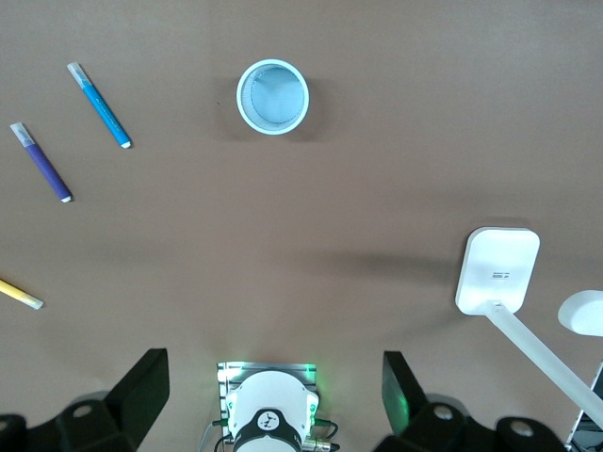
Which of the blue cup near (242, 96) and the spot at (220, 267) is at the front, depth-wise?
The blue cup near (242, 96).

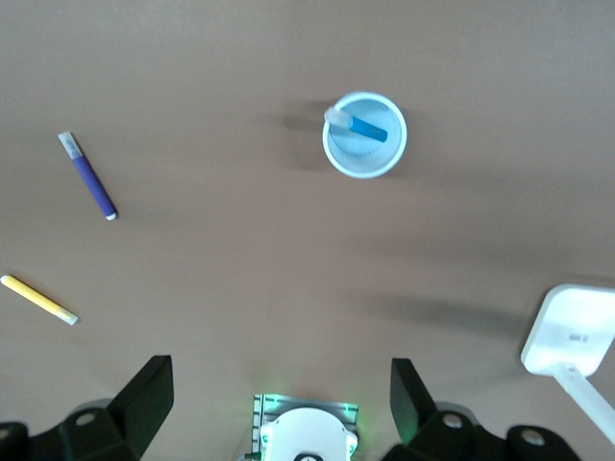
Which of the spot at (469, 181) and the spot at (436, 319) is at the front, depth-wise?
The spot at (469, 181).

